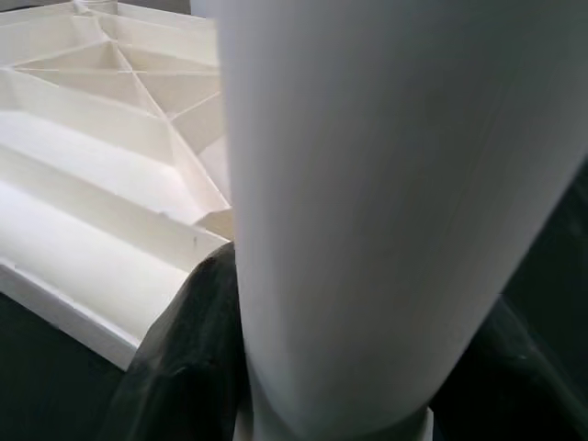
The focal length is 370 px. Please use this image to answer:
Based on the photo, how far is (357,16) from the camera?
38 millimetres

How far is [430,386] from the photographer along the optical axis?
0.186 ft

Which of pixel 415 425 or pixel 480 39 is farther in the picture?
pixel 415 425

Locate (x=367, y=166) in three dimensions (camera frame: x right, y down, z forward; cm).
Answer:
(0.9, -0.6, 4.5)

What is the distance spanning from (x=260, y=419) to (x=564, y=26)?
69 millimetres

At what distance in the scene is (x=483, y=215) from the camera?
4.7cm

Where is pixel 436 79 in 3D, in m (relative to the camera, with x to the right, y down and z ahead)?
(0.015, -0.014, 0.039)

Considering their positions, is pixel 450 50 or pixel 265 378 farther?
pixel 265 378

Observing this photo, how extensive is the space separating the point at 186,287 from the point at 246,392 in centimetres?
2.2

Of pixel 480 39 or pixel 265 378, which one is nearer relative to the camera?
pixel 480 39

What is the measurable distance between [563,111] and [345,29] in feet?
0.087

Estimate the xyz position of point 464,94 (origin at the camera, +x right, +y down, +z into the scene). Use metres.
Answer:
(0.018, -0.013, 0.039)

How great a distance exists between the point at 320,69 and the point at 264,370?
4.5 cm

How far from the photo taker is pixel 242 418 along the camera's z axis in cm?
6.6

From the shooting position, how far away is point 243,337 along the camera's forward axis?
0.202 feet

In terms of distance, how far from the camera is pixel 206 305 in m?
0.060

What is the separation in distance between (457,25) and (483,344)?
4.6cm

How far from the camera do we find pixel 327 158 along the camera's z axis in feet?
0.151

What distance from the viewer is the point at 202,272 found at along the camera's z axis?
0.219 feet

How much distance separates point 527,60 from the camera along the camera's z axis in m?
0.038
